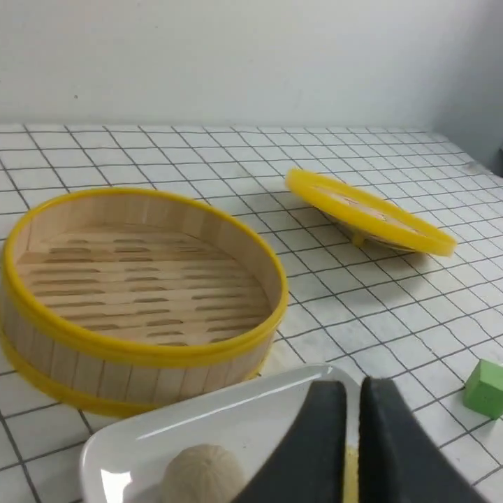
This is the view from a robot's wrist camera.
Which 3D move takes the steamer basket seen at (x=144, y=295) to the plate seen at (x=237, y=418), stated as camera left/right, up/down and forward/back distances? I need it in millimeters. Right 79 millimetres, down 89 millimetres, back 33 millimetres.
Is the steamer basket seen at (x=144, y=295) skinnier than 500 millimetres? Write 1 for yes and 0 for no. 1
